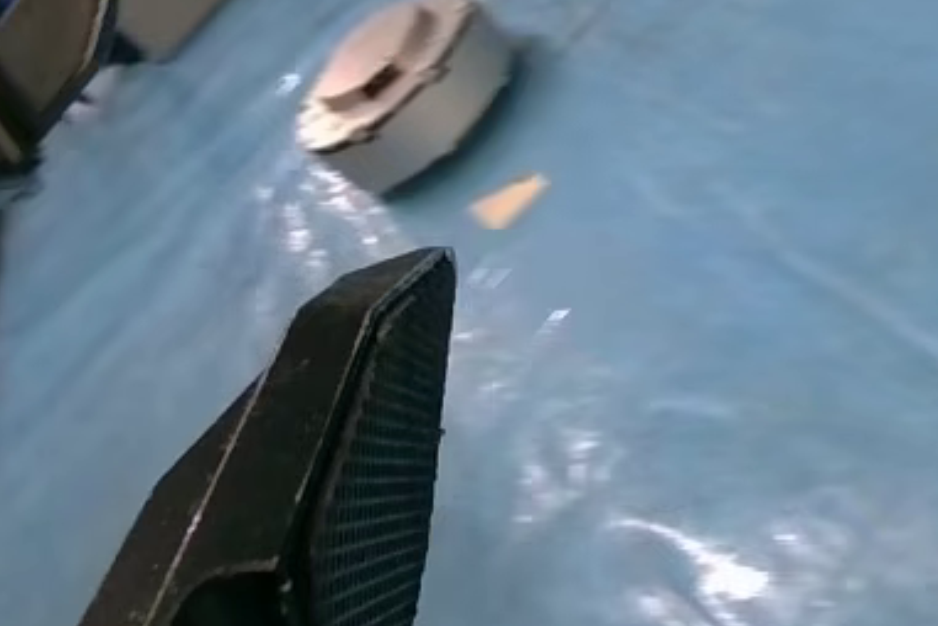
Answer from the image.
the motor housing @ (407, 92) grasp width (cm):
8
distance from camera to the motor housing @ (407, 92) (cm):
33
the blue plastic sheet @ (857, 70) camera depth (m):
0.26
